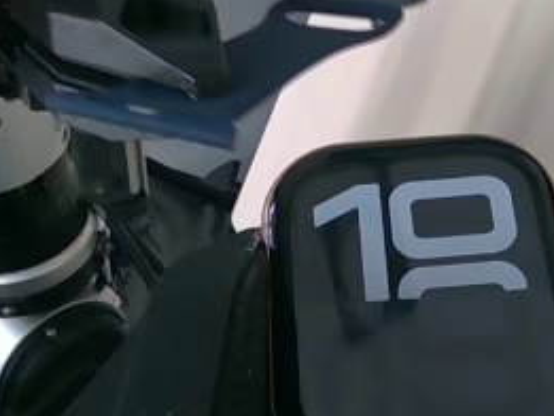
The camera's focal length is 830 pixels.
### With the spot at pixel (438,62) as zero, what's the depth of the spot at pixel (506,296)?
approximately -12.0 inches

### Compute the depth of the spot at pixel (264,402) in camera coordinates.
approximately 3.4 inches

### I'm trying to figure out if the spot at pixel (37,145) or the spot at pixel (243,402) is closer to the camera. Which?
the spot at pixel (243,402)

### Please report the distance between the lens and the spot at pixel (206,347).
approximately 2.9 inches

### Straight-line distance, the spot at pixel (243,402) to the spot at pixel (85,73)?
approximately 3.4 inches

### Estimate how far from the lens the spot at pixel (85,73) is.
approximately 5.8 inches

